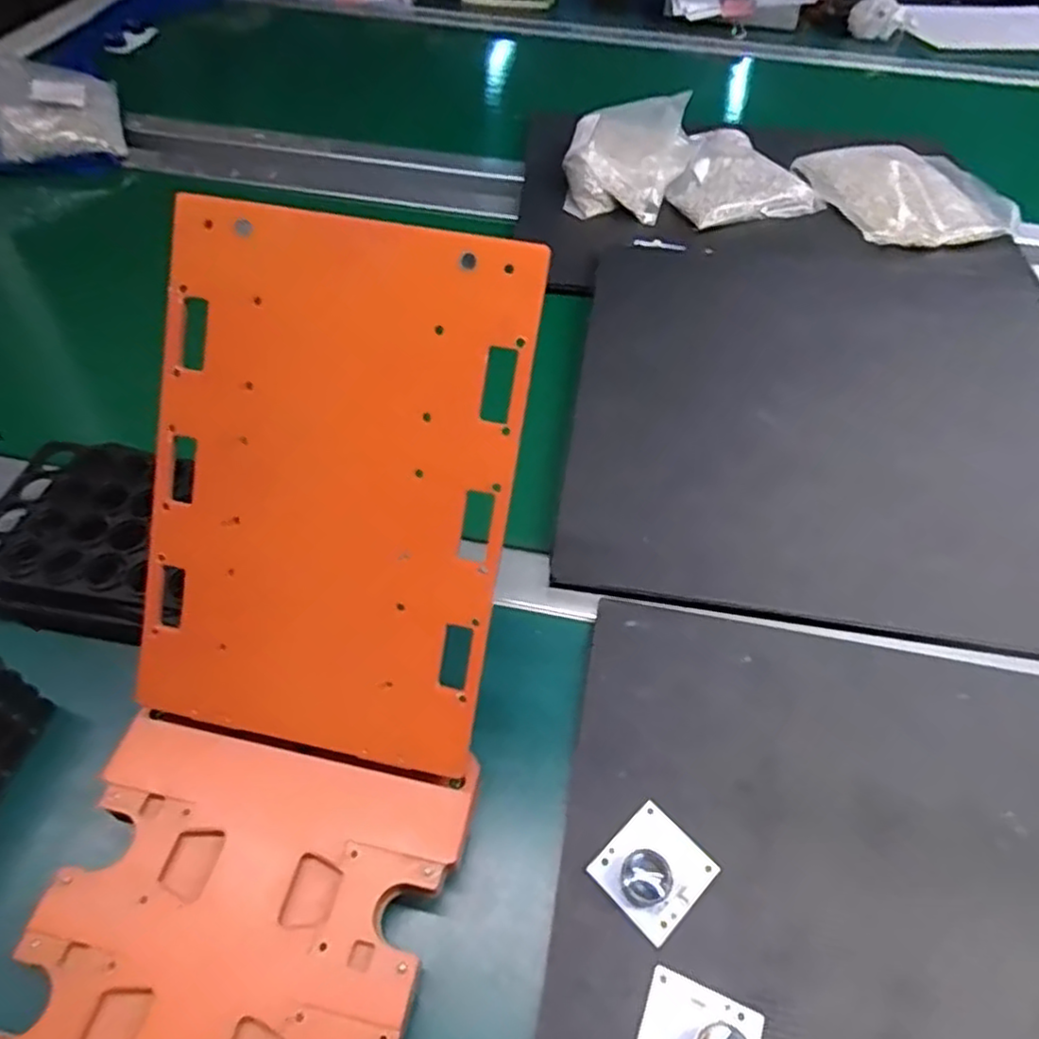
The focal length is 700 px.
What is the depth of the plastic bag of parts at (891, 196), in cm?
71.0
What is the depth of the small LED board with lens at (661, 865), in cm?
32.7
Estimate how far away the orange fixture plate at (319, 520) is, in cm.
30.9
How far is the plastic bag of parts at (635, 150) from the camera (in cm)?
72.1
